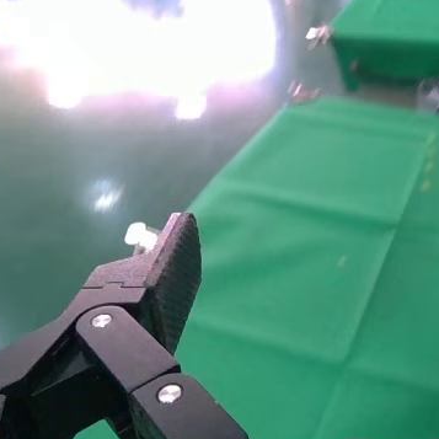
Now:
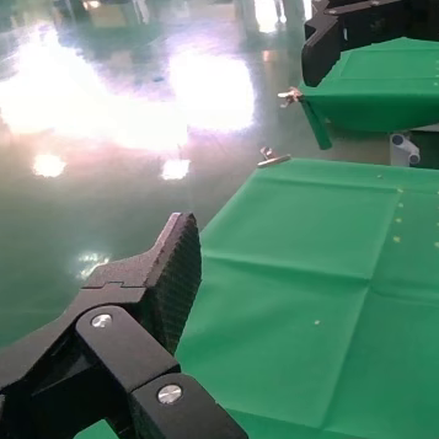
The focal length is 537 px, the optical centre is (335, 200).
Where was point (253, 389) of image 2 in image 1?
[277, 321]
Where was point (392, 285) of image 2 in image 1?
[420, 231]
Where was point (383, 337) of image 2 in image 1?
[408, 280]
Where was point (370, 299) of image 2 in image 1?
[397, 242]
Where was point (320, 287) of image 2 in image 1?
[346, 227]
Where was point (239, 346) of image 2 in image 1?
[263, 278]
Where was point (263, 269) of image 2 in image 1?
[289, 205]
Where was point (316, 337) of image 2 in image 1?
[341, 275]
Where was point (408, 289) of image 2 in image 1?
[436, 236]
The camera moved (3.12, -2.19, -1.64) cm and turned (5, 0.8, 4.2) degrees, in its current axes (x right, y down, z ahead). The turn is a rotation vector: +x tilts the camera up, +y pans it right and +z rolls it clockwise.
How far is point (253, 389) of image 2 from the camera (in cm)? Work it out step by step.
Same point in image 1: (277, 321)
Lens distortion: small
With the camera's turn undone = (277, 321) rotated by (-5, -0.8, -4.2) degrees = (279, 376)
Parallax in x = 279 - 253 = 26 px
Pixels from centre = 279 - 335 = -56 px
Depth = (focal length · move right - pixels from centre · move ahead) / parallax = (537 · 3.12 - (-56) · (-1.64)) / 26 = (1675.44 - 91.84) / 26 = 1583.6 / 26 = 60.9 cm
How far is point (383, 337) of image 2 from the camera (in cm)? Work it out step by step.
Same point in image 1: (408, 280)
Lens distortion: small
With the camera's turn undone = (408, 280) rotated by (-5, -0.8, -4.2) degrees = (409, 323)
Parallax in x = 409 - 383 = 26 px
Pixels from centre = 409 - 335 = 74 px
Depth = (focal length · move right - pixels from centre · move ahead) / parallax = (537 · 3.12 - 74 · (-1.64)) / 26 = (1675.44 - (-121.36)) / 26 = 1796.8 / 26 = 69.1 cm
